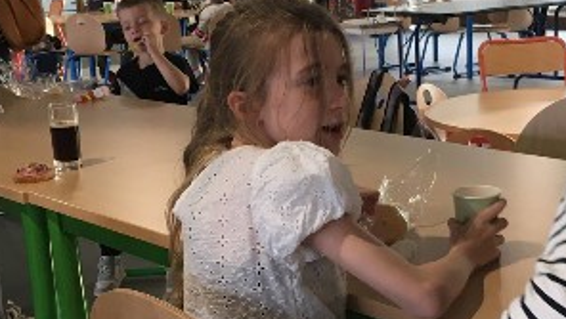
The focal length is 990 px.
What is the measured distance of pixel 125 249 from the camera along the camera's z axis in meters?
1.81

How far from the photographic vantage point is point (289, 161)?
129 centimetres

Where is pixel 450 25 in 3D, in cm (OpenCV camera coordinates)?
(142, -114, 838)

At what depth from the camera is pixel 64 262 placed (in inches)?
78.7

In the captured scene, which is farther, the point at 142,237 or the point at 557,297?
the point at 142,237

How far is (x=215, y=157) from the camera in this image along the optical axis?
1.48 m

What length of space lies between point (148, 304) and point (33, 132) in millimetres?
1629

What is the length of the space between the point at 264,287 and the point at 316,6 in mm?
496

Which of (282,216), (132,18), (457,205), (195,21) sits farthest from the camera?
(195,21)

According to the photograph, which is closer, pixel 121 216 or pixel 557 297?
pixel 557 297

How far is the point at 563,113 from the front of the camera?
244 centimetres

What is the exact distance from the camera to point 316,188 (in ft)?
4.17

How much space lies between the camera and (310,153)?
130 centimetres

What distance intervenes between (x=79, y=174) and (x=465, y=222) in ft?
3.04

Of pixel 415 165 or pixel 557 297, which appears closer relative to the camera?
pixel 557 297

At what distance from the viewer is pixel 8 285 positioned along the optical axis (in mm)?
3703

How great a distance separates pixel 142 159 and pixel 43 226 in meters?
0.29

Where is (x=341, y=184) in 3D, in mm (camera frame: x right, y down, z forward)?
(76, 32, 1288)

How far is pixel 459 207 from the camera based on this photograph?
1.52 m

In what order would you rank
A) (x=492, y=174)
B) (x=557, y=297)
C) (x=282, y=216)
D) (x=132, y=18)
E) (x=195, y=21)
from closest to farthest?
(x=557, y=297)
(x=282, y=216)
(x=492, y=174)
(x=132, y=18)
(x=195, y=21)

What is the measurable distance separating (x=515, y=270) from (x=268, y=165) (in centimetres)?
38

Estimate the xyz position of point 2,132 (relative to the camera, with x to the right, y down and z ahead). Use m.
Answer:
(-0.73, -0.07, 2.67)

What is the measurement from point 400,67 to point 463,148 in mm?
6219
